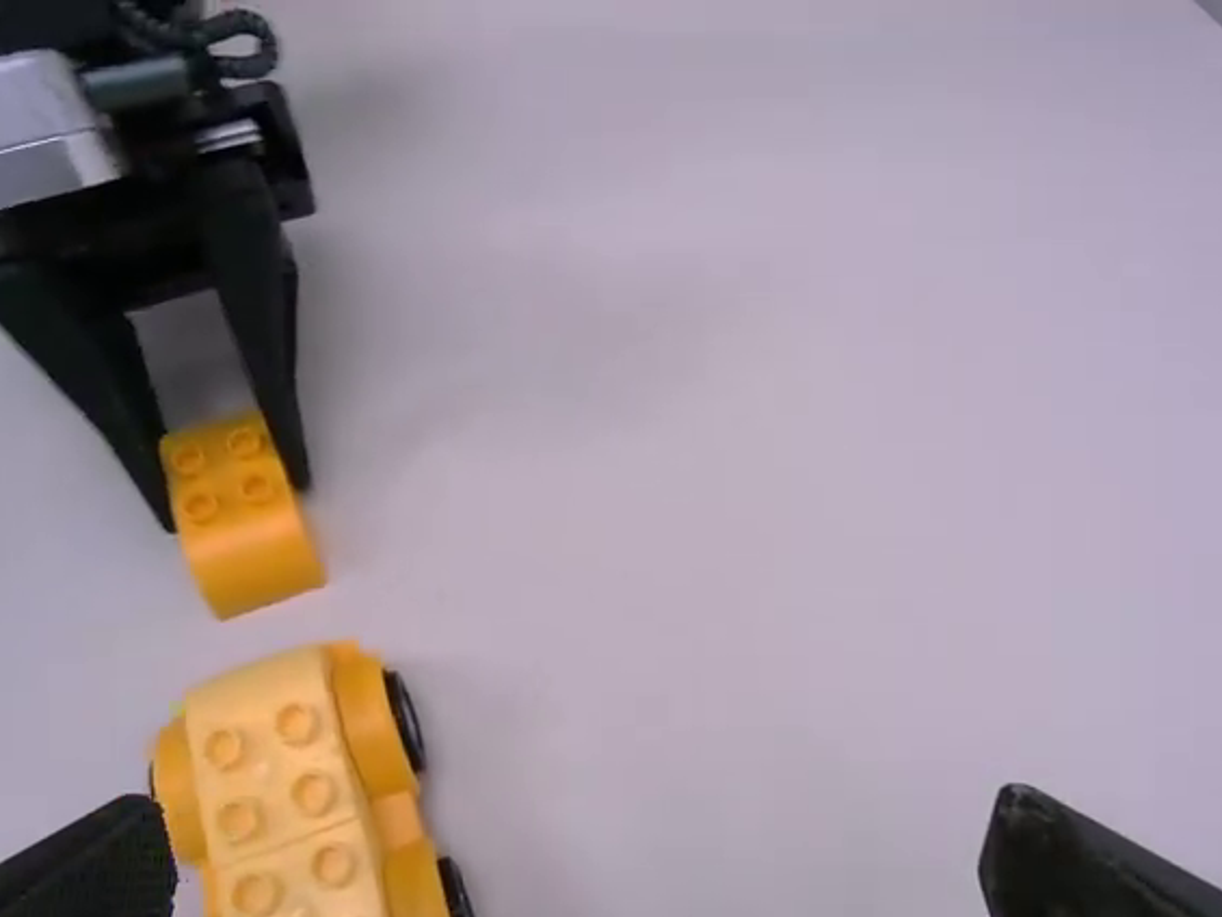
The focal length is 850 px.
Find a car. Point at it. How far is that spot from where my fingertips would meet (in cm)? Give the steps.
Where the fingertips would meet: pixel (575, 840), depth ≈ 9.5 cm
Car: pixel (308, 855), depth ≈ 17.5 cm
Forward = object depth - fingertip depth = 17.5 - 9.5 = 8.0 cm
Right of the fingertips ≈ -5.5 cm
Down from the fingertips ≈ 3.3 cm
Total distance = √(forward² + right² + down²) = √(8.0² + (-5.5)² + 3.3²) = 10.3 cm
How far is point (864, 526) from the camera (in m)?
0.26
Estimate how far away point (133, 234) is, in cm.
22.0
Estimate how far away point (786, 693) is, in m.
0.23
